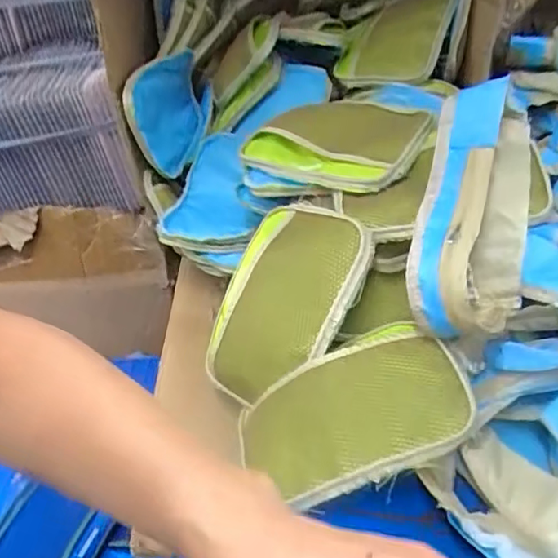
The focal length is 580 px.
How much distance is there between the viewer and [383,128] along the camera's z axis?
23.20 inches

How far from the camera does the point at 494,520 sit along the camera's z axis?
389 millimetres

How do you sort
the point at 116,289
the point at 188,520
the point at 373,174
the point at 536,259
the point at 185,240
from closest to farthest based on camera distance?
the point at 188,520 < the point at 536,259 < the point at 373,174 < the point at 185,240 < the point at 116,289

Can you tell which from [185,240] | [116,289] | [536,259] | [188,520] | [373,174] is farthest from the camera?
[116,289]

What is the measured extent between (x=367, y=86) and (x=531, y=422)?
48.0 cm

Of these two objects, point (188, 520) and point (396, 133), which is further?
point (396, 133)

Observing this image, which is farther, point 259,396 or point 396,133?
point 396,133

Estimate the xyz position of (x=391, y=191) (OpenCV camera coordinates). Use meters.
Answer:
(0.106, -0.083, 0.549)

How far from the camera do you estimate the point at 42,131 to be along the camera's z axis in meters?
0.92

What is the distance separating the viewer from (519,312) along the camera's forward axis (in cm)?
47.2

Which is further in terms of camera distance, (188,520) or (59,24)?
(59,24)

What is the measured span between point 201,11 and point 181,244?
0.36 meters

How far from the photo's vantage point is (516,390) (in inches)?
17.67

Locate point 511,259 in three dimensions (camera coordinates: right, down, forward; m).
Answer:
(0.199, -0.016, 0.497)

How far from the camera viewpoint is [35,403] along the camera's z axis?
0.34 m

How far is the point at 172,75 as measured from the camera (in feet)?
2.63

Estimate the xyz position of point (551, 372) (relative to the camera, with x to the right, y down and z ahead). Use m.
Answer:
(0.207, 0.071, 0.439)

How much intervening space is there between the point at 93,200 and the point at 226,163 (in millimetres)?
333

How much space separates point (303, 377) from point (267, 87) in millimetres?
469

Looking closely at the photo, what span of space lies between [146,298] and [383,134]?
60.6cm

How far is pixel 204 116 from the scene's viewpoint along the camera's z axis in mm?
861

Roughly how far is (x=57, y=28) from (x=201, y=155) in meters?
0.49

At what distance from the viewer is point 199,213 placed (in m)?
0.71
